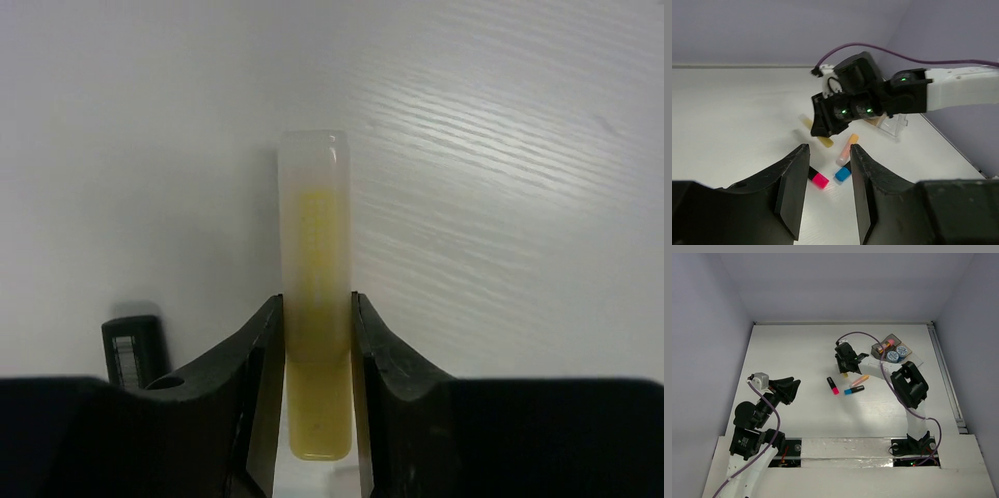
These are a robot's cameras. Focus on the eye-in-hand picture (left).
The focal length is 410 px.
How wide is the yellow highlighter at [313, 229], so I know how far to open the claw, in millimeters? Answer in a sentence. The estimated width of the yellow highlighter at [313, 229] is 23mm.
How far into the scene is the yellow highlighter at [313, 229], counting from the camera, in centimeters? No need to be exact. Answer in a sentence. In camera coordinates, the yellow highlighter at [313, 229] has a depth of 14cm.
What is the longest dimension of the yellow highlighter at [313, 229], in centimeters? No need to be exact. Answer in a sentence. In the real world, the longest dimension of the yellow highlighter at [313, 229] is about 12cm.
